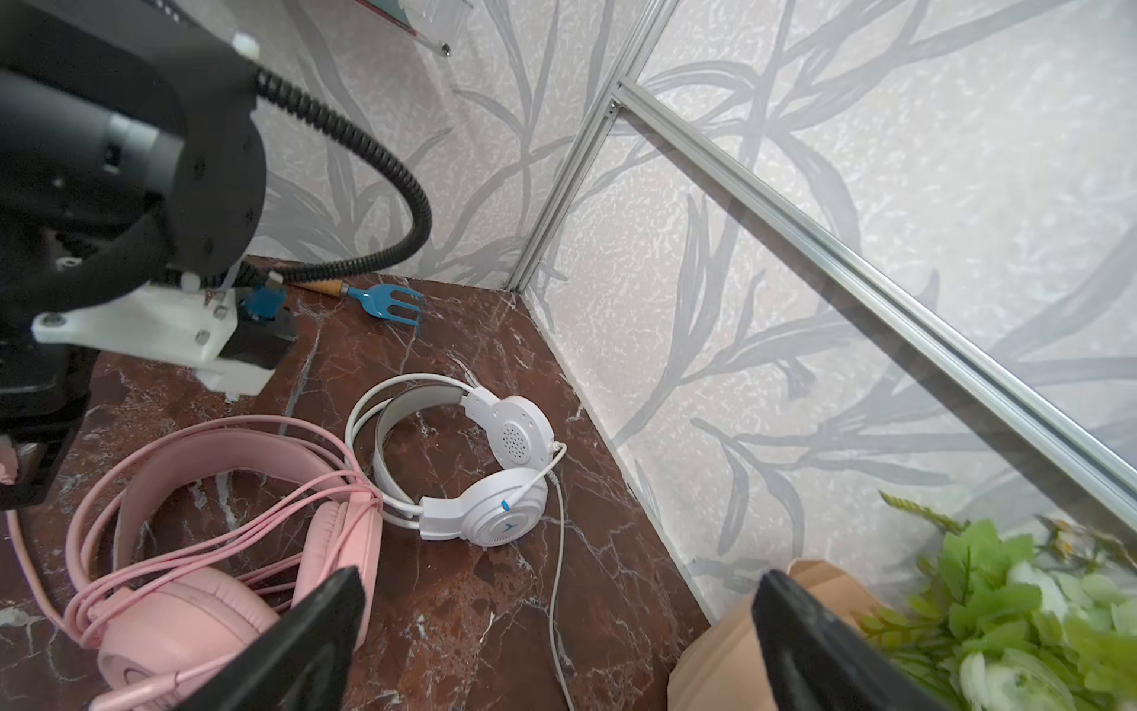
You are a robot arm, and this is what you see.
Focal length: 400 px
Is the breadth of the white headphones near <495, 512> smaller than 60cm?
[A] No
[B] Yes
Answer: B
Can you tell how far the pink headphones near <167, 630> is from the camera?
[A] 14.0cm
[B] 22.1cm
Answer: B
